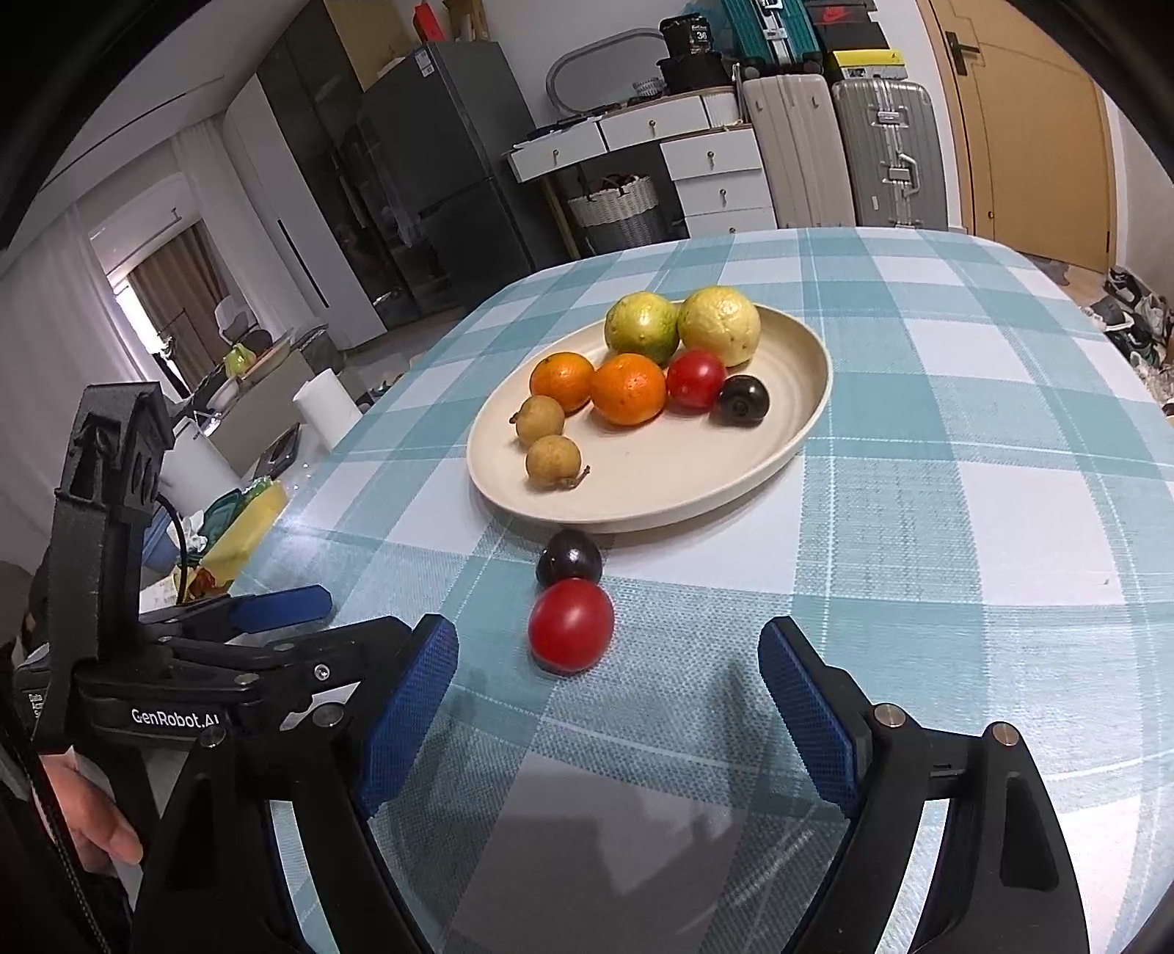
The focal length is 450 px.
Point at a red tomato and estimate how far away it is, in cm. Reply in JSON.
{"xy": [572, 621], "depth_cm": 14.2}
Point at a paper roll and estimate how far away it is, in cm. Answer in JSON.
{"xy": [323, 402], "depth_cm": 52.7}
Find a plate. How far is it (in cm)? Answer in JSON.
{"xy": [662, 472], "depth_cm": 20.8}
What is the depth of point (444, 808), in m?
0.130
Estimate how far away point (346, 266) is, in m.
2.220
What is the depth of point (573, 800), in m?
0.122
